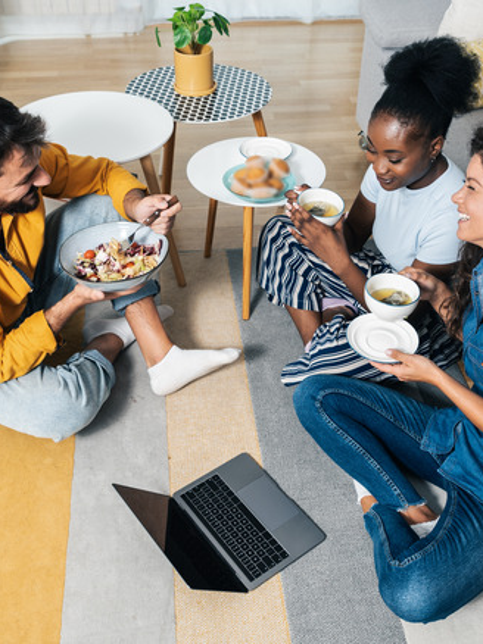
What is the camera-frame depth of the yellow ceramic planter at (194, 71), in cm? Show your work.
Opposite edges: (201, 46), (201, 97)
Real size parallel to the image plane ≈ 16.8 cm
Size in the image = 97 - 46 = 51 px
Focal length ≈ 690 px
Depth = focal length * real size / size in the image = 690 * 16.8 / 51 = 227.3 cm
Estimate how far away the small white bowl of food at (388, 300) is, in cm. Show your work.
Opposite edges: (364, 295), (420, 295)
Real size parallel to the image plane ≈ 12.7 cm
Size in the image = 420 - 364 = 56 px
Depth = focal length * real size / size in the image = 690 * 12.7 / 56 = 156.5 cm
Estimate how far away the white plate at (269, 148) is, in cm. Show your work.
Opposite edges: (240, 146), (292, 149)
Real size parallel to the image plane ≈ 15.8 cm
Size in the image = sqrt((292 - 240)^2 + (149 - 146)^2) = 52 px
Depth = focal length * real size / size in the image = 690 * 15.8 / 52 = 209.7 cm
